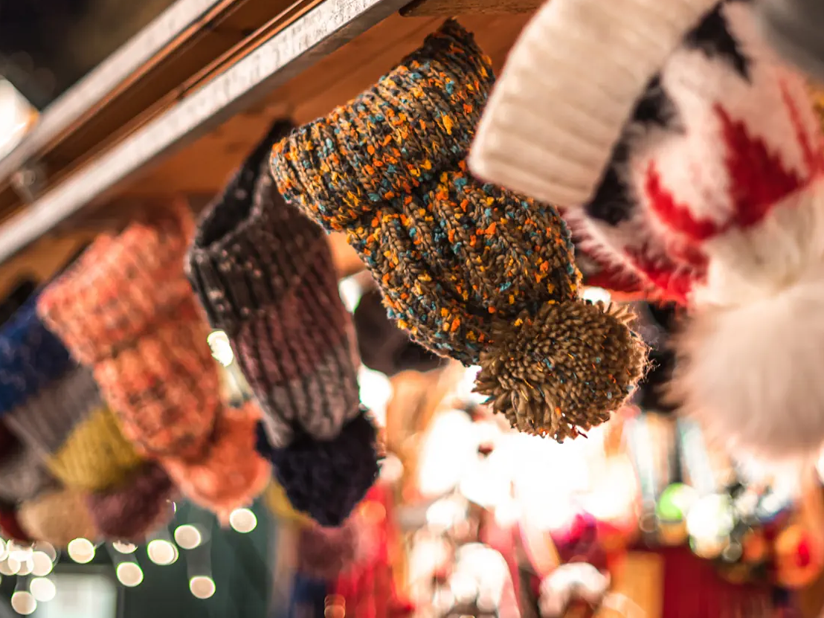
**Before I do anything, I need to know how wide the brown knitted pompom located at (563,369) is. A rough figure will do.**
Approximately 102 mm

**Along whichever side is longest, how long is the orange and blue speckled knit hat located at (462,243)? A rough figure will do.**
Approximately 255 mm

